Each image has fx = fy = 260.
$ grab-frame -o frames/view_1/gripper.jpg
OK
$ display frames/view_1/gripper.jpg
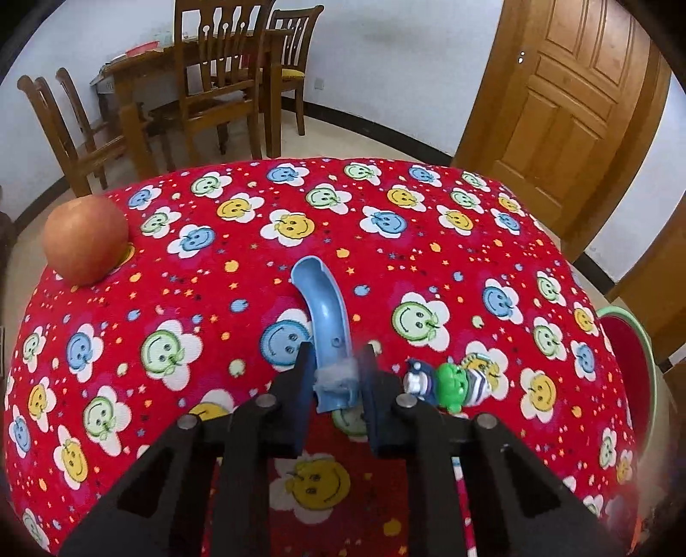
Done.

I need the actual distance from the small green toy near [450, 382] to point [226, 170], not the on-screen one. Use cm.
25.4
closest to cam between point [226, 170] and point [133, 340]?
point [133, 340]
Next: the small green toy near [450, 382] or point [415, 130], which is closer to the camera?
small green toy near [450, 382]
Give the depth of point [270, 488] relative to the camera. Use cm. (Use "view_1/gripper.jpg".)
8.7
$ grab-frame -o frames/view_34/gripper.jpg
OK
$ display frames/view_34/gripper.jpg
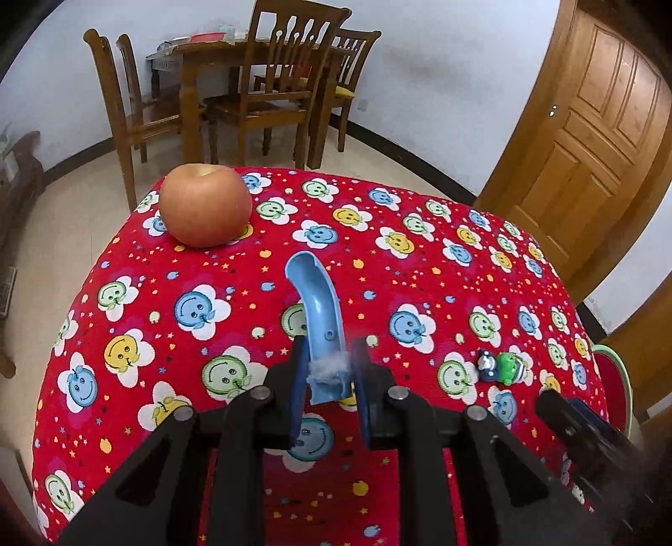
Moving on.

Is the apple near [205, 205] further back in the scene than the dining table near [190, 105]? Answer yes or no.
No
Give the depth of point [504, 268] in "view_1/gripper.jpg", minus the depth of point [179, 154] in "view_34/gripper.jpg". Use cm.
-117.6
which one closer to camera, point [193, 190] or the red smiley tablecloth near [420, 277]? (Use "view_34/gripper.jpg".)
point [193, 190]
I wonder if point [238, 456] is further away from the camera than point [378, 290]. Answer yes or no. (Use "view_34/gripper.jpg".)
No
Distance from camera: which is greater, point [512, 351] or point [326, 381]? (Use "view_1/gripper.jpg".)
point [512, 351]
